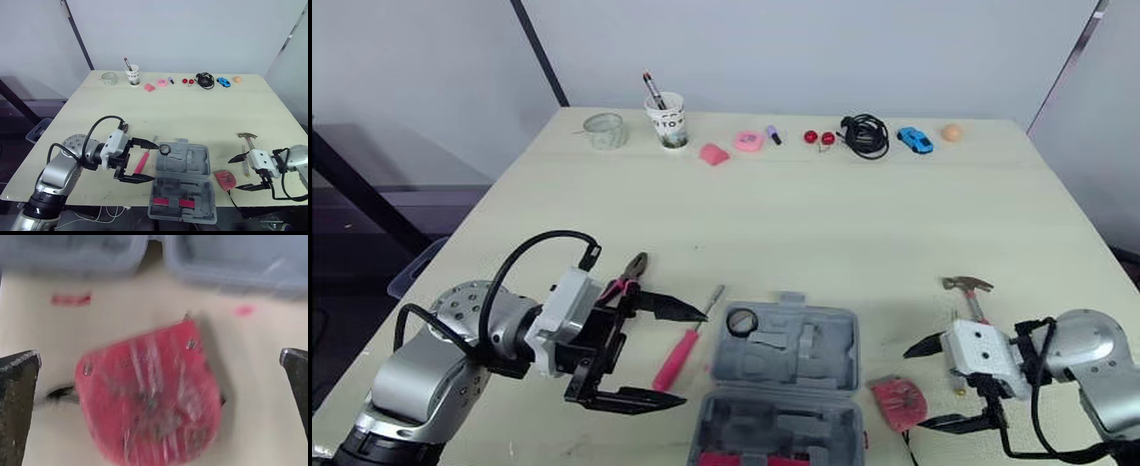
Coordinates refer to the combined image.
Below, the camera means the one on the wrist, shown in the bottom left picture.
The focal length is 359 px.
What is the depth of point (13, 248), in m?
0.18
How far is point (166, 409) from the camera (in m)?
0.15
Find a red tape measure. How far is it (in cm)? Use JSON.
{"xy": [149, 400], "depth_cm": 15.1}
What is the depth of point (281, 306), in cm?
17.4
